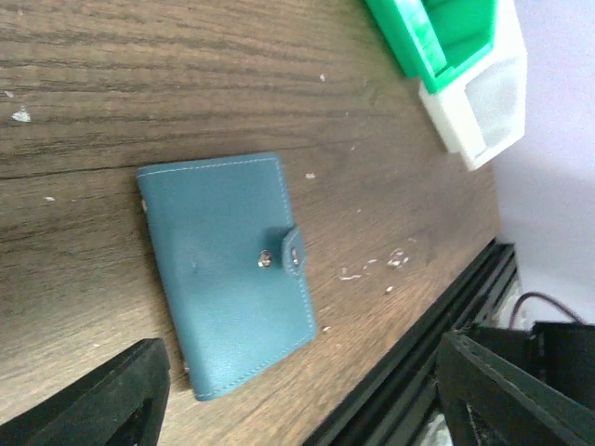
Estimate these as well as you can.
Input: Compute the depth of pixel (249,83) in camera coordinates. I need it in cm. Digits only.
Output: 21.3
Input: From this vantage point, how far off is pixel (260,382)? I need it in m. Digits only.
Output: 0.201
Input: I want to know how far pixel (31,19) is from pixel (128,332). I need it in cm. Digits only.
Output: 12.5
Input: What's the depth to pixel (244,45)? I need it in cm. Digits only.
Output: 21.2
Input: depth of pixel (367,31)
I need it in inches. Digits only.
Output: 12.7
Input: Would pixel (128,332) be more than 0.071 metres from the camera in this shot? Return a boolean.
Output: true
